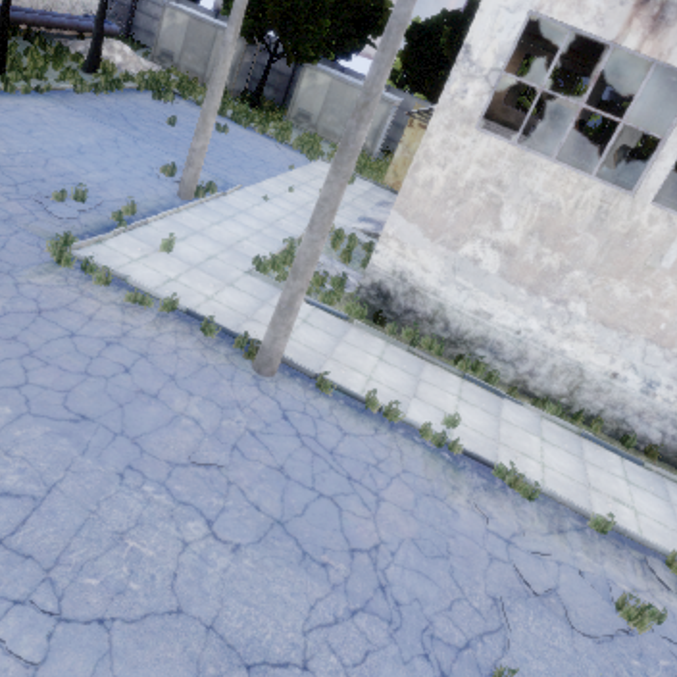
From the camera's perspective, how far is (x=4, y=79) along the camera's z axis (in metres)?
20.5

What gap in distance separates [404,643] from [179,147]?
19.4 m

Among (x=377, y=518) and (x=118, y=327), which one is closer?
(x=377, y=518)

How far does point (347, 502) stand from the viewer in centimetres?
1003

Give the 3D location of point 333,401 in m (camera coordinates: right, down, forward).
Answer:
(-0.10, 1.17, 12.27)

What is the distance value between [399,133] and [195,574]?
107 feet

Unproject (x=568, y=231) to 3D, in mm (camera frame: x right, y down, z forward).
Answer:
(5198, -2466, 13795)

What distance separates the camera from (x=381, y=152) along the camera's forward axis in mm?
36526

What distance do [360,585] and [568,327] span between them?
8601 mm

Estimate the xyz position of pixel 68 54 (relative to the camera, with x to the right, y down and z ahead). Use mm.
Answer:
(-13238, -13938, 28780)

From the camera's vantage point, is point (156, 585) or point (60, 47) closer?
point (156, 585)

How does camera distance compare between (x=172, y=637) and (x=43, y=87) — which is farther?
(x=43, y=87)

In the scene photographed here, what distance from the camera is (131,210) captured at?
52.2 feet

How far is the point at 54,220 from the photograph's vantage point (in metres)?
14.3

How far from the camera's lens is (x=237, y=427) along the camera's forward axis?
1054 centimetres

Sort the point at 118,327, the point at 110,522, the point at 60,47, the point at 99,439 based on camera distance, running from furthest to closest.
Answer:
1. the point at 60,47
2. the point at 118,327
3. the point at 99,439
4. the point at 110,522

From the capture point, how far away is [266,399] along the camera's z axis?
11.5 m

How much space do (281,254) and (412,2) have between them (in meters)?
8.16

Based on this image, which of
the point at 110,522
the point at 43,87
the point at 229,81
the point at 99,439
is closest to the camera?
the point at 110,522

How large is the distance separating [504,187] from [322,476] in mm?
7796

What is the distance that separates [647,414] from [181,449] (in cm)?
1109

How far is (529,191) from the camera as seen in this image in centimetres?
1367

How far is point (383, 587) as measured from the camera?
29.2 ft
